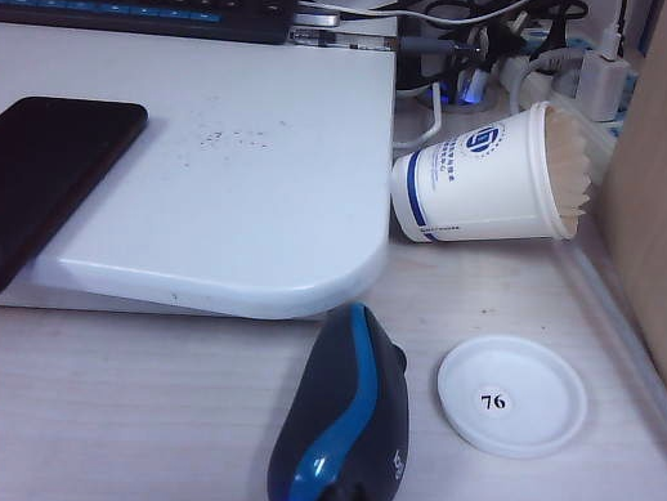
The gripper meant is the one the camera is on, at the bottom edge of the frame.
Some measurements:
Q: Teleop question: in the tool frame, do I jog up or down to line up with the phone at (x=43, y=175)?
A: You'd move down.
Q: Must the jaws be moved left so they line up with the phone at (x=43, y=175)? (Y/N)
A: Y
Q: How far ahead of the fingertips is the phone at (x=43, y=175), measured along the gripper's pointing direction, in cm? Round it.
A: Looks like 19 cm.
